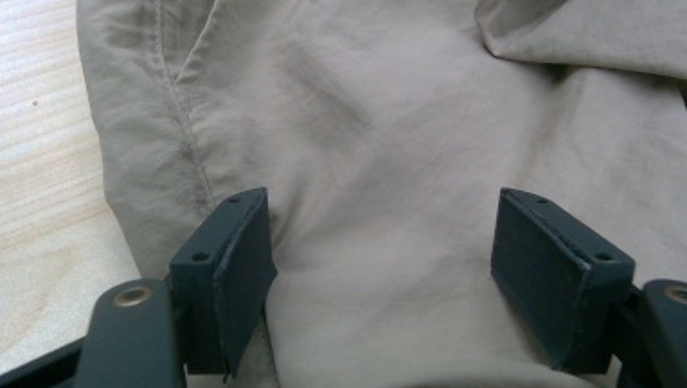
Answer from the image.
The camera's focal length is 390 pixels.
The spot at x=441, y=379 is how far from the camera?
0.079 metres
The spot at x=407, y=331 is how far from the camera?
0.086 metres
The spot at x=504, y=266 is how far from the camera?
0.086 metres
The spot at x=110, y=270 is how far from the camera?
0.106 metres
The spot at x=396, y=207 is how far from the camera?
0.101 metres
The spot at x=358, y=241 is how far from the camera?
0.096 metres
